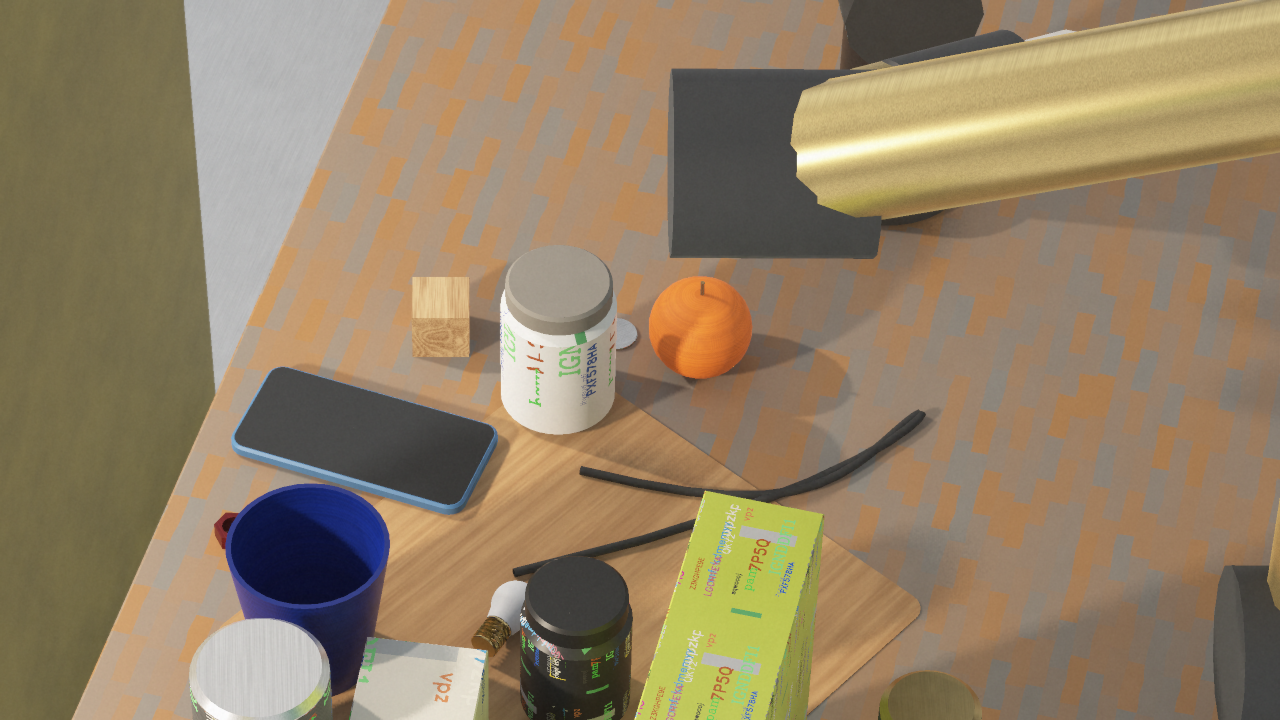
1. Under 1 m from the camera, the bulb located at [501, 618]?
no
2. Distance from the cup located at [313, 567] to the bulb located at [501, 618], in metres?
0.11
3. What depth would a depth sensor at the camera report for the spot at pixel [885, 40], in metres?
2.38
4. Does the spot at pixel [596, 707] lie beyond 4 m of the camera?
no
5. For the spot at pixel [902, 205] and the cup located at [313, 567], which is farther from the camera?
cup located at [313, 567]
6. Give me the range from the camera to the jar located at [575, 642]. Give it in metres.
2.14
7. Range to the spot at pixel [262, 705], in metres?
2.08
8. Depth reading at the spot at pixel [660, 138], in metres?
2.53
